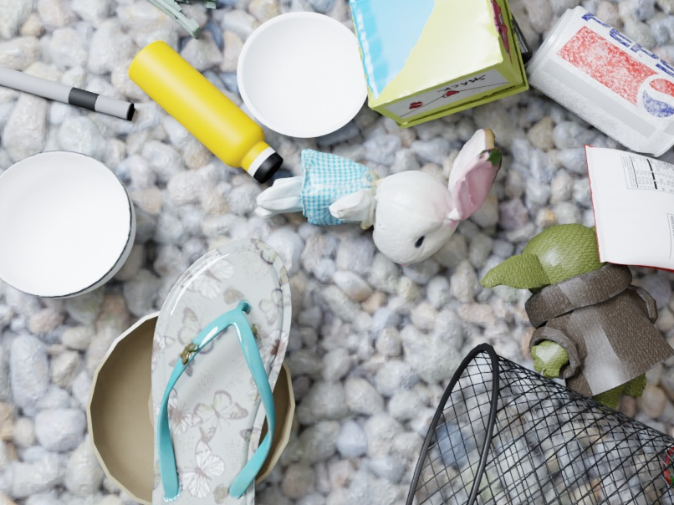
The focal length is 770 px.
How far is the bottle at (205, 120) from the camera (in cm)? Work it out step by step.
Edges: (138, 52), (274, 174)
True size ≈ 15.3 cm
Size in the image = √((274 - 138)² + (174 - 52)²) = 183 px
Distance = focal length · true size / size in the image = 770 · 15.3 / 183 = 64.4 cm
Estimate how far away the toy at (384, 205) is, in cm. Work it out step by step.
Edges: (255, 210), (493, 182)
True size ≈ 19.4 cm
Size in the image = √((493 - 255)² + (210 - 182)²) = 240 px
Distance = focal length · true size / size in the image = 770 · 19.4 / 240 = 62.2 cm
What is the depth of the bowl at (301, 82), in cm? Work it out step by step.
Edges: (236, 74), (364, 74)
True size ≈ 11.0 cm
Size in the image = 364 - 236 = 128 px
Distance = focal length · true size / size in the image = 770 · 11.0 / 128 = 66.2 cm
